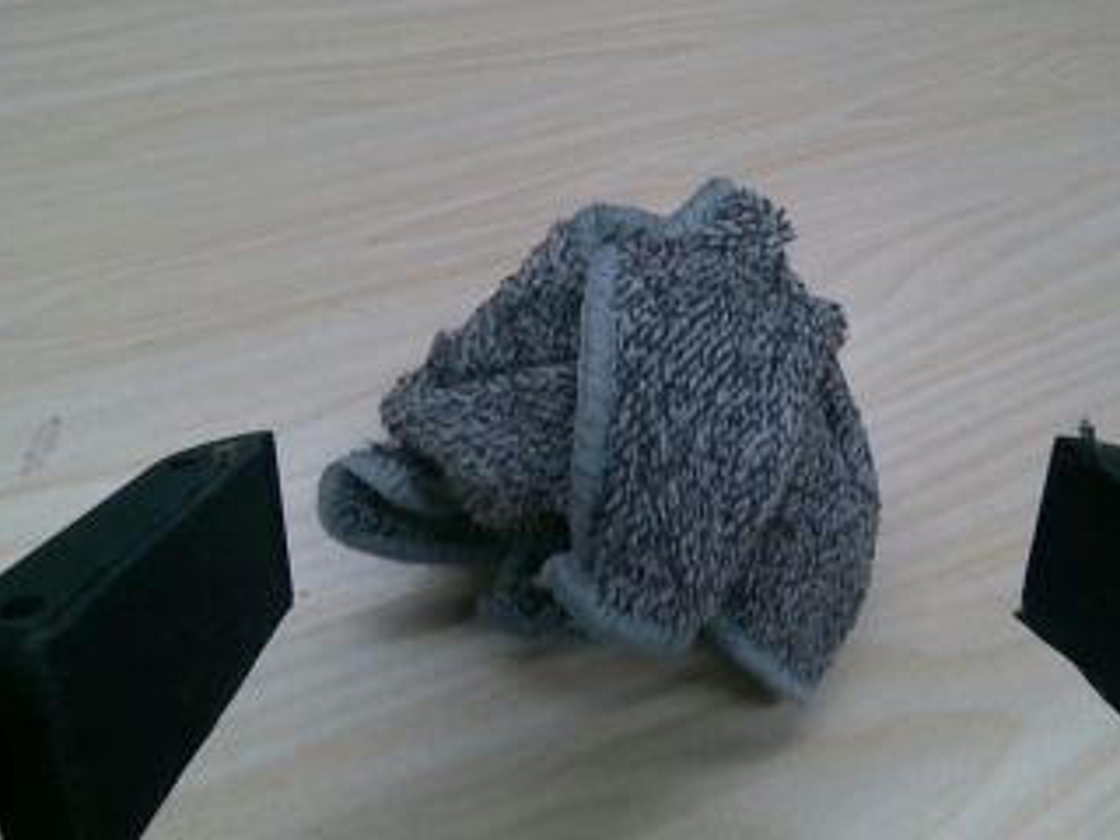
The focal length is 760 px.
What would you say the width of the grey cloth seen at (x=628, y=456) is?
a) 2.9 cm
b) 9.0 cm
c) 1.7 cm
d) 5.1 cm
b)

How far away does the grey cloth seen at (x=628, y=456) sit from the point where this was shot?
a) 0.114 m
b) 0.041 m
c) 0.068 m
a)

